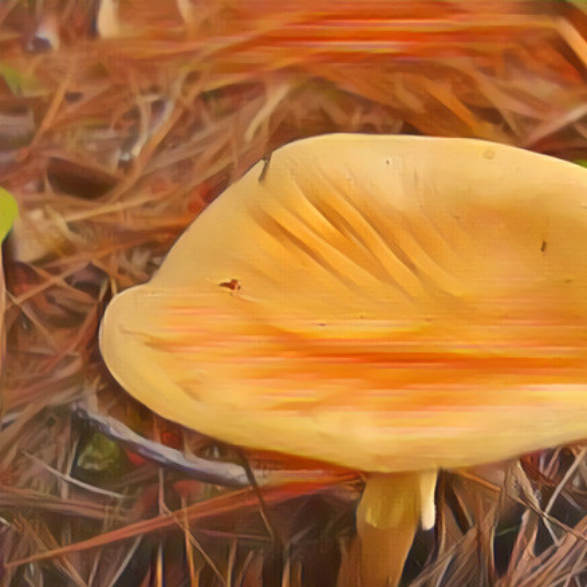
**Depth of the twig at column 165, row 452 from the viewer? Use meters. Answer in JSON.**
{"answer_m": 0.169}

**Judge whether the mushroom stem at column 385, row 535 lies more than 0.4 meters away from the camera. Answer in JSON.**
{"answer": false}

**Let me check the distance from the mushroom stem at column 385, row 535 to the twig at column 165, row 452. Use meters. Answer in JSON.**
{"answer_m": 0.038}

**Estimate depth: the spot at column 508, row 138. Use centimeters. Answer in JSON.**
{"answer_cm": 17.3}

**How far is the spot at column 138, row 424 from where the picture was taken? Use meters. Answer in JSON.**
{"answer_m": 0.168}

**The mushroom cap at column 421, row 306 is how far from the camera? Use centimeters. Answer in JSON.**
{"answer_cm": 16.0}

